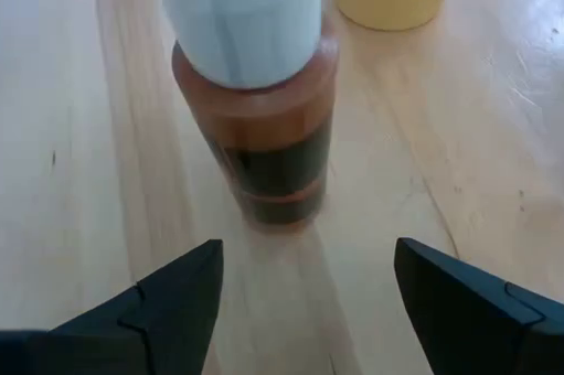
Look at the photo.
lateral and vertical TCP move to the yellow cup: 3.8 cm to the right, then 7.5 cm up.
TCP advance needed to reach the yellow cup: 8.4 cm.
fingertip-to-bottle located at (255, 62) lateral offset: 1.5 cm to the left.
